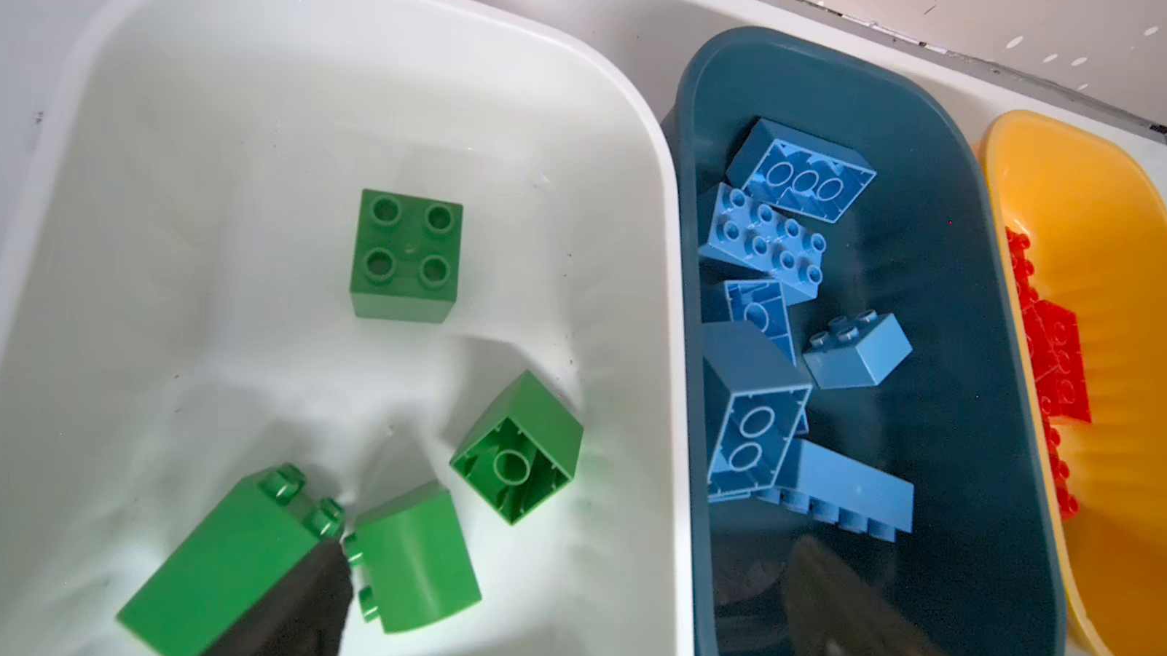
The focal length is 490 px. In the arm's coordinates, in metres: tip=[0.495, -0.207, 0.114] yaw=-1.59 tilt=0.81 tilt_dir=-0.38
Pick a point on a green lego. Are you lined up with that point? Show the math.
Green lego: at (404, 277)
Spot straight below the gripper: (467, 501)
Gap right in the image ≈ -0.030 m
Gap up in the image ≈ 0.065 m
Image right, in the arm's axes = (cos(yaw), sin(yaw)) = (cos(-1.59), sin(-1.59)) = (-0.019, -1.000)
Image up, in the arm's axes = (-sin(yaw), cos(yaw)) = (1.000, -0.019)
Move = gap right × image right + gap up × image up = -0.030 × (-0.019, -1.000) + 0.065 × (1.000, -0.019) = (0.066, 0.029) m
Target = tip + move = (0.495, -0.207) + (0.066, 0.029) = (0.561, -0.178) m
Distance to move = √(0.066² + 0.029²) = 0.072 m
Lined up (within 0.02 m)? 0.072 ≥ 0.02, so no
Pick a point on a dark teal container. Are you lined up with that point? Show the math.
Dark teal container: at (968, 574)
Spot straight below the gripper: (467, 501)
Gap right in the image ≈ 0.206 m
Gap up in the image ≈ -0.033 m
Image right, in the arm's axes = (cos(yaw), sin(yaw)) = (cos(-1.59), sin(-1.59)) = (-0.019, -1.000)
Image up, in the arm's axes = (-sin(yaw), cos(yaw)) = (1.000, -0.019)
Move = gap right × image right + gap up × image up = 0.206 × (-0.019, -1.000) + (-0.033) × (1.000, -0.019) = (-0.037, -0.205) m
Target = tip + move = (0.495, -0.207) + (-0.037, -0.205) = (0.458, -0.412) m
Distance to move = √((-0.037)² + (-0.205)²) = 0.208 m
Lined up (within 0.02 m)? 0.208 ≥ 0.02, so no
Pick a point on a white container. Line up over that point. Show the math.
White container: at (273, 83)
Spot straight below the gripper: (467, 501)
Gap right in the image ≈ -0.079 m
Gap up in the image ≈ 0.132 m
Image right, in the arm's axes = (cos(yaw), sin(yaw)) = (cos(-1.59), sin(-1.59)) = (-0.019, -1.000)
Image up, in the arm's axes = (-sin(yaw), cos(yaw)) = (1.000, -0.019)
Move = gap right × image right + gap up × image up = -0.079 × (-0.019, -1.000) + 0.132 × (1.000, -0.019) = (0.134, 0.076) m
Target = tip + move = (0.495, -0.207) + (0.134, 0.076) = (0.629, -0.131) m
Distance to move = √(0.134² + 0.076²) = 0.154 m
Lined up before the move (within 0.02 m)? 0.154 ≥ 0.02, so no
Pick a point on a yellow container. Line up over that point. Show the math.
Yellow container: at (1070, 195)
Spot straight below the gripper: (467, 501)
Gap right in the image ≈ 0.358 m
Gap up in the image ≈ 0.154 m
Image right, in the arm's axes = (cos(yaw), sin(yaw)) = (cos(-1.59), sin(-1.59)) = (-0.019, -1.000)
Image up, in the arm's axes = (-sin(yaw), cos(yaw)) = (1.000, -0.019)
Move = gap right × image right + gap up × image up = 0.358 × (-0.019, -1.000) + 0.154 × (1.000, -0.019) = (0.147, -0.361) m
Target = tip + move = (0.495, -0.207) + (0.147, -0.361) = (0.642, -0.568) m
Distance to move = √(0.147² + (-0.361)²) = 0.390 m
Lined up before the move (within 0.02 m)? 0.390 ≥ 0.02, so no
